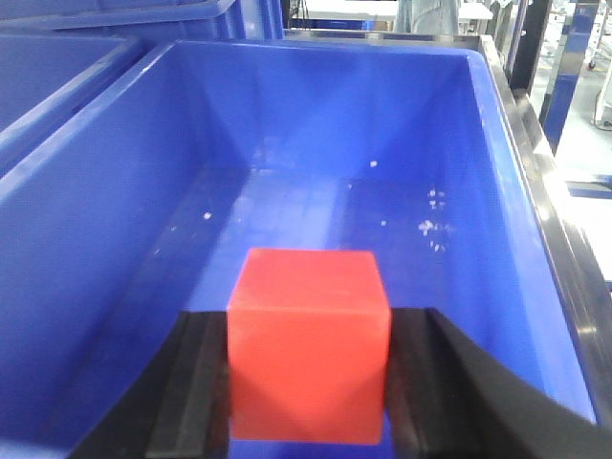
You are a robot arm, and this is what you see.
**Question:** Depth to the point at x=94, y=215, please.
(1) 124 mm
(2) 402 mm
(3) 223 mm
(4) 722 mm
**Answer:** (2)

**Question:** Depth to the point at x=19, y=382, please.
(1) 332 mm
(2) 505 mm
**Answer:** (1)

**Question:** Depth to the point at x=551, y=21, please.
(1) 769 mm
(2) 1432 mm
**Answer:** (1)

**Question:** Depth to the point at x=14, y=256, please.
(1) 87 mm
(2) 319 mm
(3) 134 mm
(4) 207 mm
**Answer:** (2)

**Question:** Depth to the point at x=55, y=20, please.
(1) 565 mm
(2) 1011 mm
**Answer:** (1)

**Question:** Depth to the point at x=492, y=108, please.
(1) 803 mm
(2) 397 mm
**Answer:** (2)

